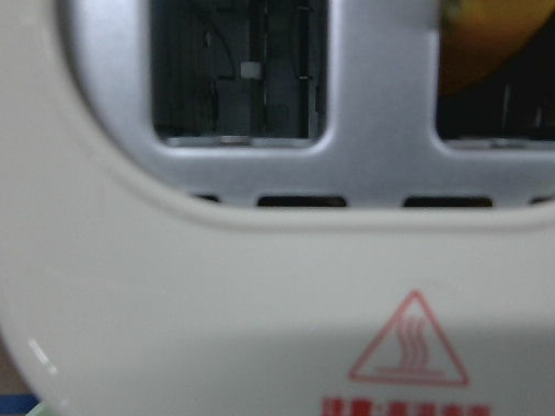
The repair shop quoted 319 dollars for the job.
Q: I need to know if the spot at [318, 311] is closer than 2 inches to the camera. True or false?
A: False.
Q: Estimate, in the real 3D scene, the distance from the spot at [482, 332] to the red warning triangle at [411, 342]. Report lengths in inches. Leave out the unit.
A: 0.4
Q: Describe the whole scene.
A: This is a close-up of a white appliance that looks like a toaster, with a silver metal top and two dark slots. Something orange-yellow sits at the right slot, and the left one shows the inner metal parts. A red triangle with wavy lines and some red writing are printed on the white casing.
Q: What is the depth value of the red warning triangle at [411, 342] (inches)? Leave out the unit.
A: 2.9
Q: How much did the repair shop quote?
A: The repair shop quoted 319 dollars.
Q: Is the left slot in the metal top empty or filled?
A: The left slot is empty.
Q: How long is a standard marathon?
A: About 42.2 kilometres
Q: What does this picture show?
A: It shows a close view of the top of a white toaster-like appliance with silver metal around its slots and a red heat warning symbol.
Q: So how far away from us is the spot at [253, 390] in this picture (inches)? Leave out the unit.
A: 3.0
